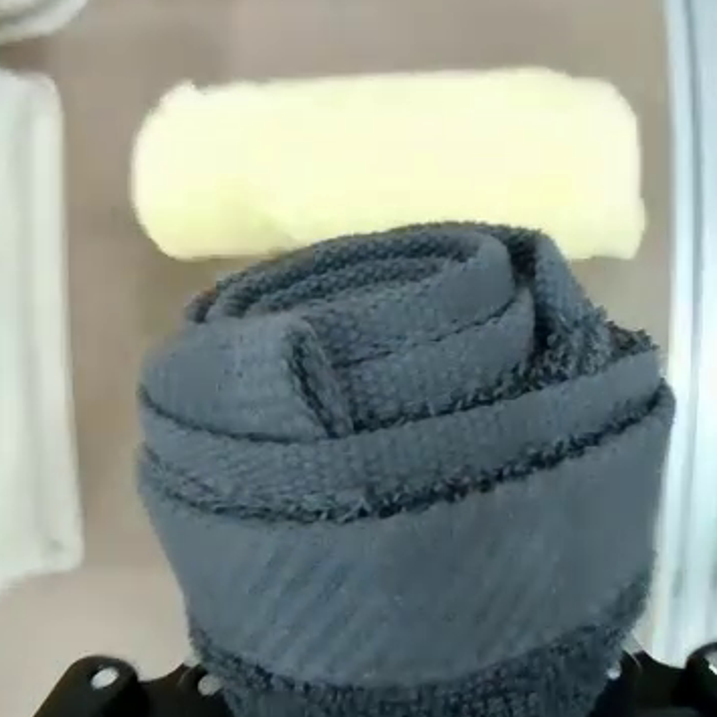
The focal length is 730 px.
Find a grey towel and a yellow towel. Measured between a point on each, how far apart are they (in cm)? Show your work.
Grey towel: pixel (402, 457), depth ≈ 7.4 cm
Yellow towel: pixel (245, 170), depth ≈ 28.5 cm
Gap across the image ≈ 11.4 cm
Depth gap = 28.5 − 7.4 = 21.1 cm
Total distance = √(gap across the image² + depth gap²) = √(11.4² + 21.1²) = 24.0 cm
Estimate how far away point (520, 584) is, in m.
0.079
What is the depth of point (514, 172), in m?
0.276
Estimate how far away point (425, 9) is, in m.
0.341
